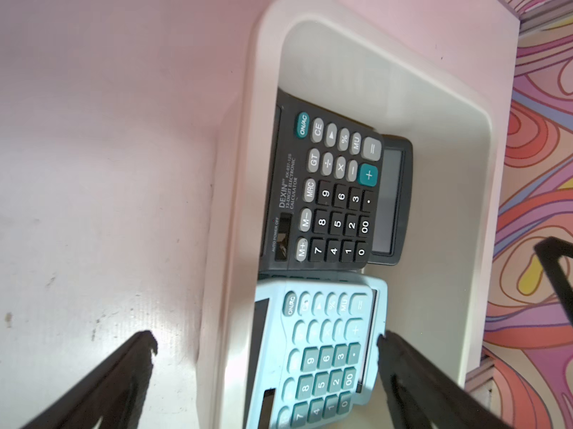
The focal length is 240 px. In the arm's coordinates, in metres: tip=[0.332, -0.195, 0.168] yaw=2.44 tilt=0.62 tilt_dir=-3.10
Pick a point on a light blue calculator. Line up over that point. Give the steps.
Light blue calculator: pixel (320, 356)
Where the gripper would land: (244, 322)
Offset right in the image ≈ 0.088 m
Offset up in the image ≈ -0.071 m
Image right, in the arm's axes = (cos(yaw), sin(yaw)) = (cos(2.44), sin(2.44)) = (-0.764, 0.645)
Image up, in the arm's axes = (-sin(yaw), cos(yaw)) = (-0.645, -0.764)
Move = offset right × image right + offset up × image up = 0.088 × (-0.764, 0.645) + (-0.071) × (-0.645, -0.764) = (-0.021, 0.111) m
New position = tip + move = (0.332, -0.195) + (-0.021, 0.111) = (0.311, -0.084) m
Length of the move = √((-0.021)² + 0.111²) = 0.113 m
Lined up before moving (within 0.02 m)? 0.113 ≥ 0.02, so no
